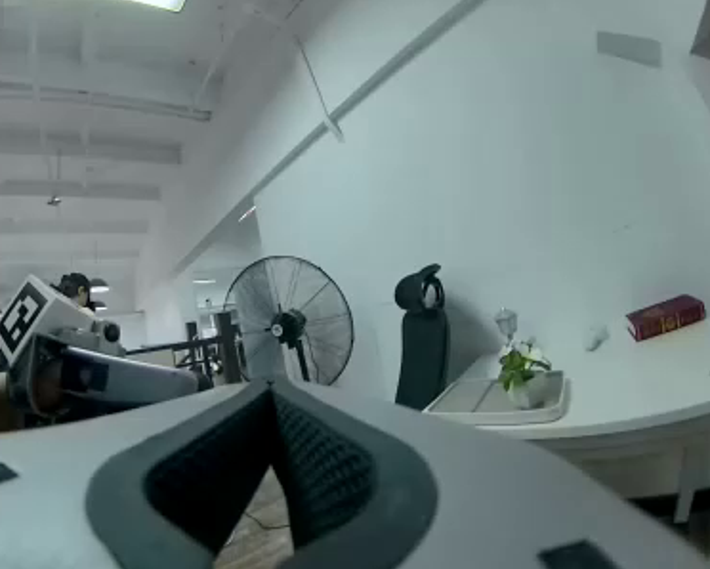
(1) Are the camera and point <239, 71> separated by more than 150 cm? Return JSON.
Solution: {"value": true}
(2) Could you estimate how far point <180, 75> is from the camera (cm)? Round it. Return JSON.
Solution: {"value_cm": 198}
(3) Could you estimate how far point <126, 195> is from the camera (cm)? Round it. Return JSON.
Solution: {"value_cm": 321}
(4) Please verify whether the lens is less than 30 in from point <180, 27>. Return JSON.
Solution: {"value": false}
